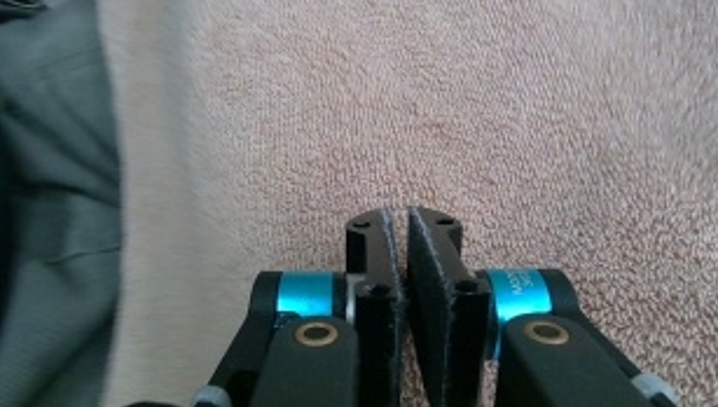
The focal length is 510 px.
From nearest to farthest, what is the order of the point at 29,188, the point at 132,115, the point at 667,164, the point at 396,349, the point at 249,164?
1. the point at 396,349
2. the point at 667,164
3. the point at 249,164
4. the point at 132,115
5. the point at 29,188

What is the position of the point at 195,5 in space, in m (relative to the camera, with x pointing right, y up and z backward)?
(-0.060, 0.073, -0.190)

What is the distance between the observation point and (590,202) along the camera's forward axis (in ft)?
0.413

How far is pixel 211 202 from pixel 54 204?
0.151 metres

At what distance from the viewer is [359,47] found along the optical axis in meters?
0.171

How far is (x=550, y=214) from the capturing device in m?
0.126

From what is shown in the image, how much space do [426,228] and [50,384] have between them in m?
0.174

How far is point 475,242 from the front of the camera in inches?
5.01

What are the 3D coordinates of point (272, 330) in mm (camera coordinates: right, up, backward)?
(-14, -20, -78)

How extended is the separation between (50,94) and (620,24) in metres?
0.273

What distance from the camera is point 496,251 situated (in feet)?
0.405

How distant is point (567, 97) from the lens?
148mm

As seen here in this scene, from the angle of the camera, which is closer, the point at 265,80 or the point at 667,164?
the point at 667,164

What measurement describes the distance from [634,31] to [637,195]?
2.58 inches

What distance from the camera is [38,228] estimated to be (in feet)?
0.796

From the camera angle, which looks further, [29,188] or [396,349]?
[29,188]

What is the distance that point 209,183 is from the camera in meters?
0.158

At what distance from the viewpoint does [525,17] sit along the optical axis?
0.553 ft

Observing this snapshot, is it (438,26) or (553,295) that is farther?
(438,26)

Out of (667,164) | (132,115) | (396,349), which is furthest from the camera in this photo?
(132,115)

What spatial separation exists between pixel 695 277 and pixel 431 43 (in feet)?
0.337

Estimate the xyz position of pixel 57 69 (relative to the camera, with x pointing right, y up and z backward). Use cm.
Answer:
(-16.8, 7.5, -28.1)
